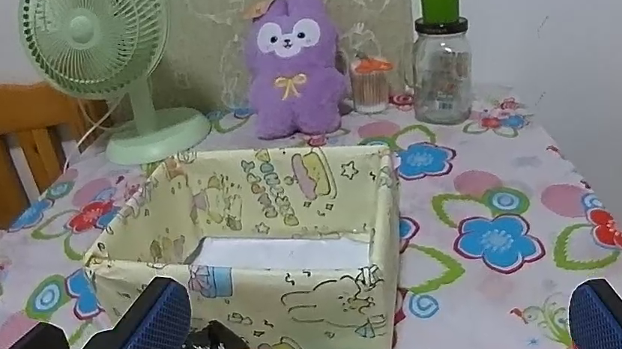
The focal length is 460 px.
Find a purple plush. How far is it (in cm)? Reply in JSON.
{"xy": [294, 66], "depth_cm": 61.1}
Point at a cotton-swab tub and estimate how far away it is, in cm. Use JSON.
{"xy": [372, 85], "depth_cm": 66.5}
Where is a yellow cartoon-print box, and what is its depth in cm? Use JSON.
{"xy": [263, 238], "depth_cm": 40.0}
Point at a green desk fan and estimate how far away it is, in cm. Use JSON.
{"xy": [102, 58], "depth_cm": 48.8}
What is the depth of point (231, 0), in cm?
68.0
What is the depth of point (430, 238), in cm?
40.8
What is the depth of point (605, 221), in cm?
40.4
